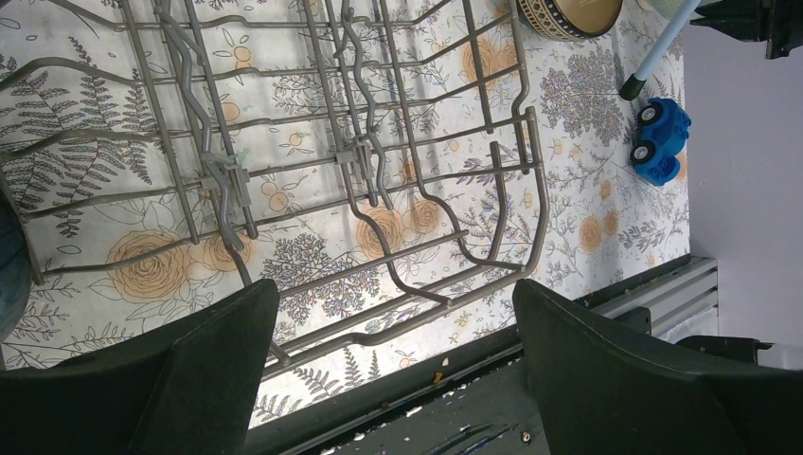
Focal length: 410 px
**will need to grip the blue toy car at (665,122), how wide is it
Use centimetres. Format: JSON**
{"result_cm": 5.1}

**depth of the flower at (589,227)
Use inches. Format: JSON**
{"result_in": 17.3}

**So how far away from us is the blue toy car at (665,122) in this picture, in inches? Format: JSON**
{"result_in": 18.2}

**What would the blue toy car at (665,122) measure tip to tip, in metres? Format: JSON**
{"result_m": 0.099}

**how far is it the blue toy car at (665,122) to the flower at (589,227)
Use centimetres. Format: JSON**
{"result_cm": 15.6}

